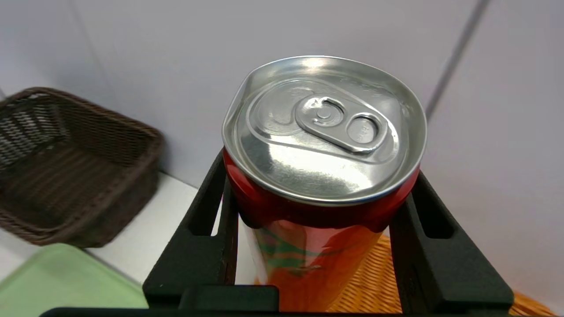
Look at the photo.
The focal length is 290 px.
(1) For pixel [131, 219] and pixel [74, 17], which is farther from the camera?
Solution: pixel [131, 219]
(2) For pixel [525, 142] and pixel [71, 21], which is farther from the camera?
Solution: pixel [71, 21]
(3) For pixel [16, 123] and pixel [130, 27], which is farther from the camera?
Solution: pixel [16, 123]
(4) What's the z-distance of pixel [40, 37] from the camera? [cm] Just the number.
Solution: 40.9
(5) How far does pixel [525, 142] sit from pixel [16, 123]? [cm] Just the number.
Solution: 67.3
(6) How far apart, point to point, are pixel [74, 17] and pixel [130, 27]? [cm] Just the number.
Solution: 9.7
